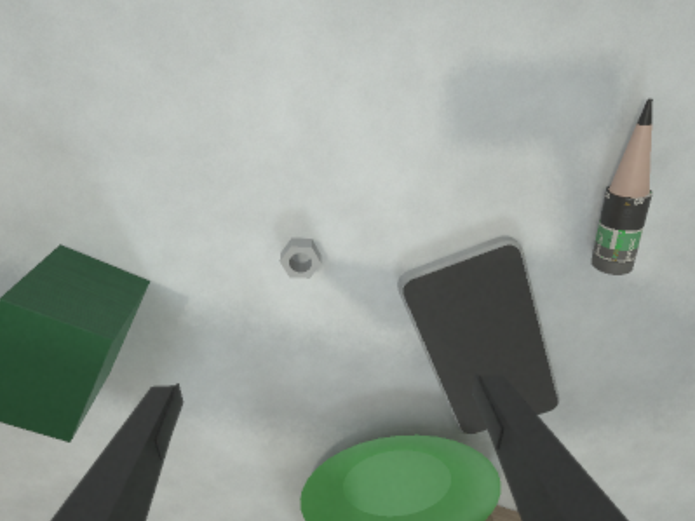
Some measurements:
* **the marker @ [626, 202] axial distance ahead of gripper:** 0.096 metres.
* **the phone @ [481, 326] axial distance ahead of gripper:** 0.106 metres.
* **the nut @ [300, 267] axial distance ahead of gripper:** 0.107 metres.
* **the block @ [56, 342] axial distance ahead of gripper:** 0.062 metres.
